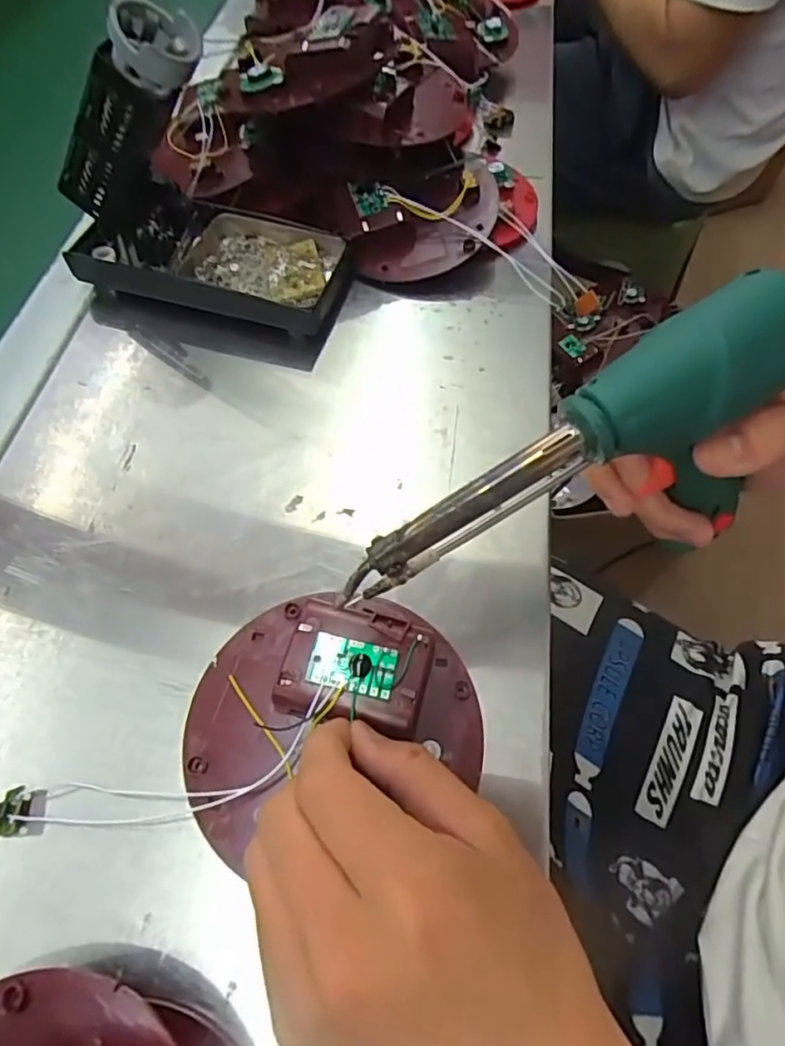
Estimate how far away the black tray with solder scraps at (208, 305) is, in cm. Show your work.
Edges: (62, 257), (349, 291)
True span ~ 18.6 cm
Apparent span = sqrt((349 - 62)**2 + (291 - 257)**2) = 289 px
Focal length ~ 590 px
Distance from the camera = focal length * true span / apparent span = 590 * 18.6 / 289 = 38.0 cm
